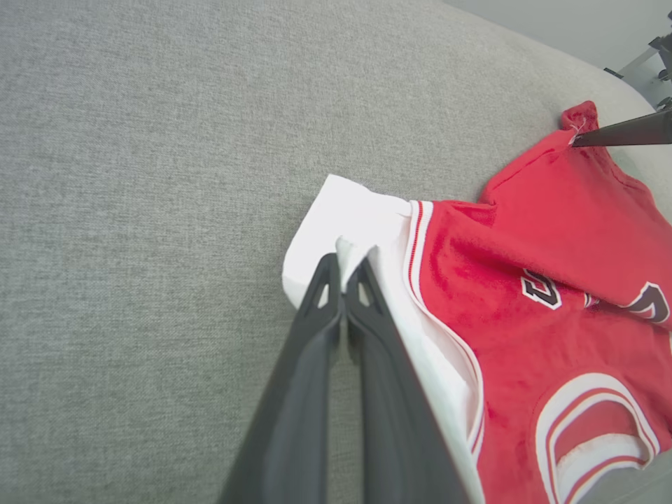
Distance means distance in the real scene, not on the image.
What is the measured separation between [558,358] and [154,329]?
23.4cm

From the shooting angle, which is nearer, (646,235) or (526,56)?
(646,235)

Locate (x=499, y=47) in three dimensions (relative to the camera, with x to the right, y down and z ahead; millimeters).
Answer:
(174, -218, 353)

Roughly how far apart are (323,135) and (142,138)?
0.098m

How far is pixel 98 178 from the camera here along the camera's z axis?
0.484 ft

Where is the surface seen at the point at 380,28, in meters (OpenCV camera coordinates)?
(0.036, -0.183, 0.271)

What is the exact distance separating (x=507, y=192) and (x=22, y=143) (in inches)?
11.01

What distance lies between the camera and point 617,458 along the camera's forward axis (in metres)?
0.223

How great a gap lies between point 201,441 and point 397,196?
0.162m

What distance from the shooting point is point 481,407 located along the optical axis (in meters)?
0.178

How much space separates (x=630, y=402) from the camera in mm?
235

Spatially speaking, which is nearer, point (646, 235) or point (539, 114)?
point (646, 235)

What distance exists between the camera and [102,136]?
0.154 m

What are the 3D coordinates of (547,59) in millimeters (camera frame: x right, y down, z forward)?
(255, -233, 399)

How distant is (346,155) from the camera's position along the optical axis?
205mm

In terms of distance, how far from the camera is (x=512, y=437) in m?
0.189

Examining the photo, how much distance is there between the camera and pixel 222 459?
0.458 ft

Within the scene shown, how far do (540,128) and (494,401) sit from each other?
251 millimetres

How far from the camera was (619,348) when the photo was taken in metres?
0.241

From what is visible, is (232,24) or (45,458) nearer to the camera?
(45,458)

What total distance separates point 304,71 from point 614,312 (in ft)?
0.905

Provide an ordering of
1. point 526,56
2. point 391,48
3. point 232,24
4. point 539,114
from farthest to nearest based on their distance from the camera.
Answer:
point 526,56 → point 539,114 → point 391,48 → point 232,24

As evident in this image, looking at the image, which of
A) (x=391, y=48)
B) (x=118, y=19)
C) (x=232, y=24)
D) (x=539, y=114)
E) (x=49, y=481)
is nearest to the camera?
(x=49, y=481)
